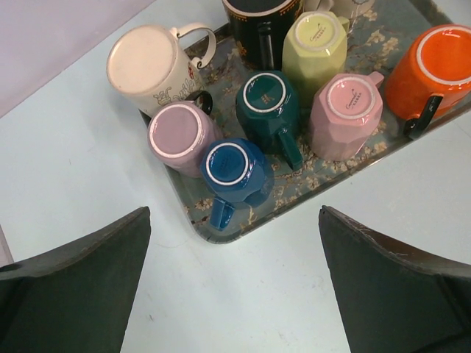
If you read the image row by row starting at the bottom edge, which of the black mug at (260, 23) or the lilac mug at (182, 130) comes up first?
The lilac mug.
Which side edge of the image is the lilac mug at (182, 130) not nearer to than the black mug at (260, 23), right or left?
Right.
When shrinking the frame from the right edge only, which survives the crop longest, the cream mug at (149, 69) or the blue mug at (236, 169)?
The cream mug.
Going to the cream mug at (149, 69) and then back again, does the gripper move leftward first, in the camera's view?
Yes.
If you crop this photo a little at a time from the top edge, which of the blue mug at (236, 169) or the cream mug at (149, 69) gets cut off first?
The cream mug.
